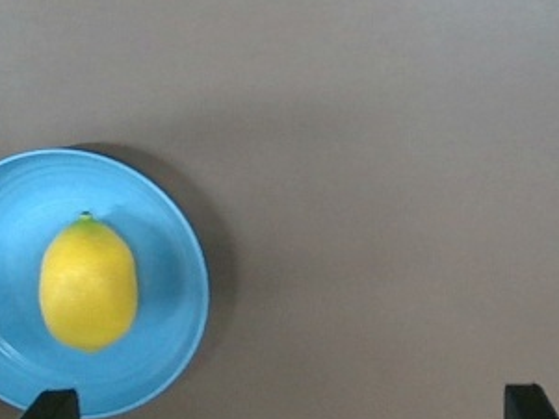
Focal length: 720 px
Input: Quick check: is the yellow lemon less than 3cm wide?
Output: no
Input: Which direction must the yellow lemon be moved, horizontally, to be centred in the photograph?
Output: right
